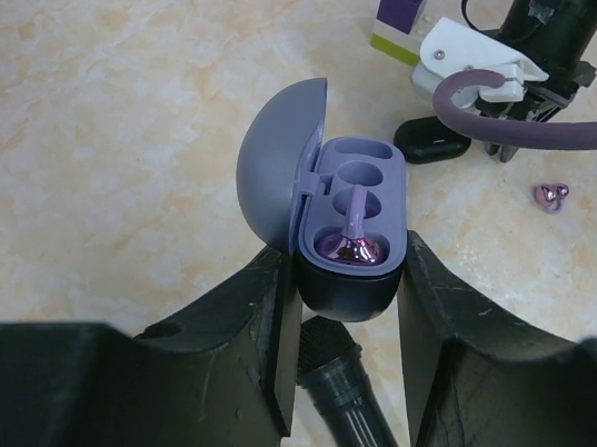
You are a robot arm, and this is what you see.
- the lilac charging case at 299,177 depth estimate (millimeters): 124
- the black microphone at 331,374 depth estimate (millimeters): 311
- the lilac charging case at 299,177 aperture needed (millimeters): 59
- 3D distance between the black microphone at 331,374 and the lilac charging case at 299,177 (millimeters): 226
